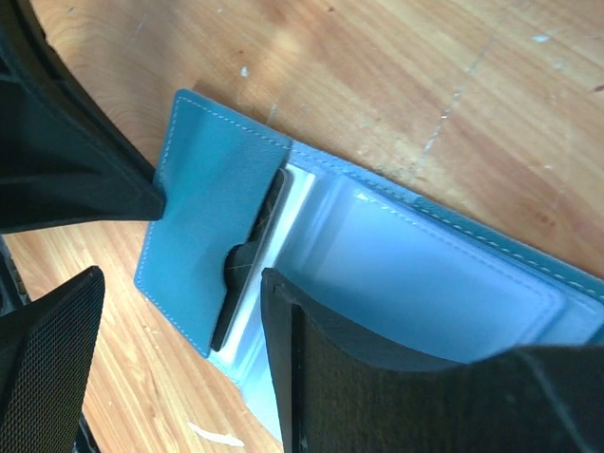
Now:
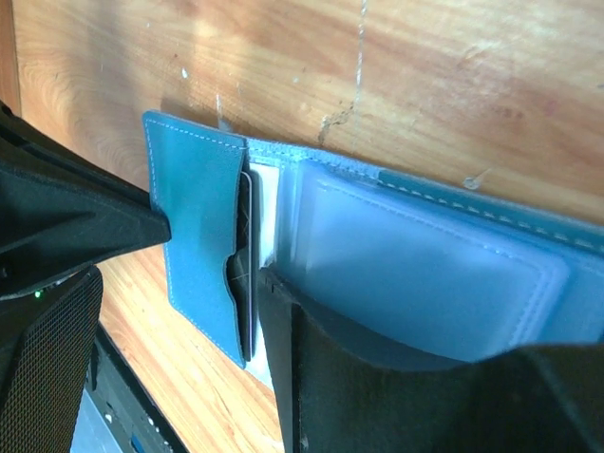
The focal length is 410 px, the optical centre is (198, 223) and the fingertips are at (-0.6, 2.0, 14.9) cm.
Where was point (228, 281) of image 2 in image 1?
[224, 269]
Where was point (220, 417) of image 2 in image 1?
[144, 397]
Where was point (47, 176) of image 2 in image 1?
[78, 122]
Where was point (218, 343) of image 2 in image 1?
[184, 329]
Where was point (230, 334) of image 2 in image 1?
[204, 322]
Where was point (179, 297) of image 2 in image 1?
[149, 279]
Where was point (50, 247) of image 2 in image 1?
[42, 192]
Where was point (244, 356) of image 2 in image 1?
[213, 346]
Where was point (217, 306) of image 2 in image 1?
[199, 292]
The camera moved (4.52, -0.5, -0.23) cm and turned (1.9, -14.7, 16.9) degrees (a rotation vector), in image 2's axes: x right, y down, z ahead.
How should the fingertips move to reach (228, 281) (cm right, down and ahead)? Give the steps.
Same point in image 1: (224, 269)
Lens distortion: small
Corrected for the turn = (224, 269) rotated by (-1.9, 14.7, -16.9) degrees = (348, 259)
Shift in x = 348 - 228 = 120 px
Pixels from centre = 348 - 198 = 150 px
Depth = (focal length * move right - pixels from centre * move ahead) / shift = (410 * 4.52 - 150 * (-0.23)) / 120 = (1853.2 - (-34.5)) / 120 = 1887.7 / 120 = 15.7 cm
Right of the camera = (x - centre x) * depth / focal length = (228 - 198) * 15.7 / 410 = 1.1 cm
Down from the camera = (y - centre y) * depth / focal length = (281 - 223) * 15.7 / 410 = 2.2 cm
Offset = (right, down, depth) - fingertips = (1.1, 2.2, 15.7) - (-0.6, 2.0, 14.9) = (1.7, 0.2, 0.8) cm
Would the fingertips close on that exact spot? yes
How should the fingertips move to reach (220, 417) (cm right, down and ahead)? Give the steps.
Same point in image 1: (144, 397)
Lens distortion: small
Corrected for the turn = (144, 397) rotated by (-1.9, 14.7, -16.9) degrees = (305, 409)
Shift in x = 305 - 220 = 85 px
Pixels from centre = 305 - 198 = 107 px
Depth = (focal length * move right - pixels from centre * move ahead) / shift = (410 * 4.52 - 107 * (-0.23)) / 85 = (1853.2 - (-24.61)) / 85 = 1877.81 / 85 = 22.1 cm
Right of the camera = (x - centre x) * depth / focal length = (220 - 198) * 22.1 / 410 = 1.2 cm
Down from the camera = (y - centre y) * depth / focal length = (417 - 223) * 22.1 / 410 = 10.5 cm
Offset = (right, down, depth) - fingertips = (1.2, 10.5, 22.1) - (-0.6, 2.0, 14.9) = (1.8, 8.5, 7.2) cm
Would the fingertips close on that exact spot? no
